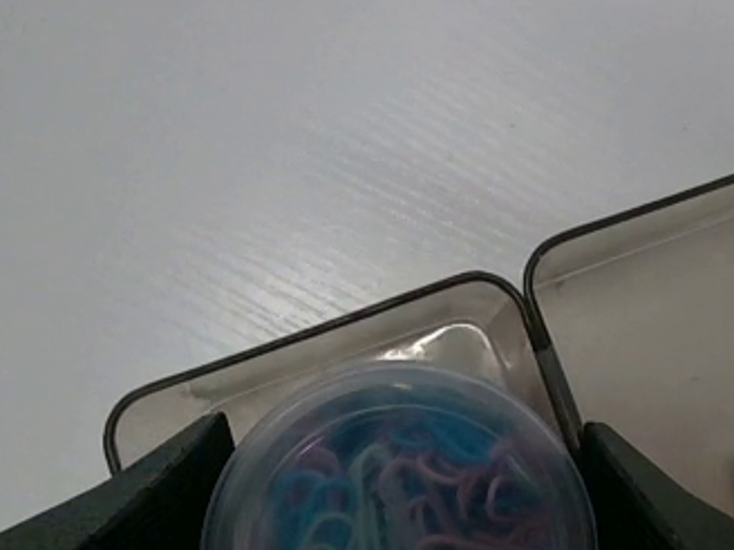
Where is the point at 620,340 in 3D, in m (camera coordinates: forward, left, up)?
(0.210, -0.062, -0.016)

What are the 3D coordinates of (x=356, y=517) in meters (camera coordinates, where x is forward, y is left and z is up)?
(0.126, 0.001, -0.035)

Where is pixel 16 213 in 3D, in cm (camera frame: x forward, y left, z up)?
(22.7, 8.7, 1.5)

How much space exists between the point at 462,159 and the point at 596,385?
65mm

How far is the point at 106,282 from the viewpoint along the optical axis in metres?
0.223

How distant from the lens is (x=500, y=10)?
227 millimetres

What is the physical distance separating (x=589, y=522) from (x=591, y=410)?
0.273 feet

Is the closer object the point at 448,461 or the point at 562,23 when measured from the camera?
the point at 448,461

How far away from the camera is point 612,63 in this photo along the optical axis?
0.730ft

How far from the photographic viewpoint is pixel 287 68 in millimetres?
228

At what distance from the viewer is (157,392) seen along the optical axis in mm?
217

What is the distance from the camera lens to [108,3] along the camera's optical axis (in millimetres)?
235

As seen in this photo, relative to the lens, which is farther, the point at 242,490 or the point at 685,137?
the point at 685,137

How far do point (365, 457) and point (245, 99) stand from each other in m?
0.126

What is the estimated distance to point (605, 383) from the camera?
20.9cm

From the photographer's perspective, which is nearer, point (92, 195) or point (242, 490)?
point (242, 490)

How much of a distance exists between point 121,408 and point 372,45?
0.110m

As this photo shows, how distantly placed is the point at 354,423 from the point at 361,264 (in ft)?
0.302

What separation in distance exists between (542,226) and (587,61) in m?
0.045

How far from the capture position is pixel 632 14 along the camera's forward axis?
0.736 feet

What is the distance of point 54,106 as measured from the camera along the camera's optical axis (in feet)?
0.758
